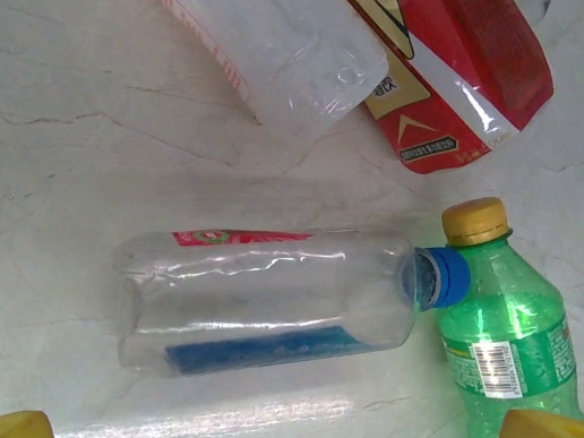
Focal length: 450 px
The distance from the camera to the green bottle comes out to 21.2 cm.
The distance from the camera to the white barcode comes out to 21.6 cm.
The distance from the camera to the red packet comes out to 17.8 cm.
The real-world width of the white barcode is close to 1.7 cm.
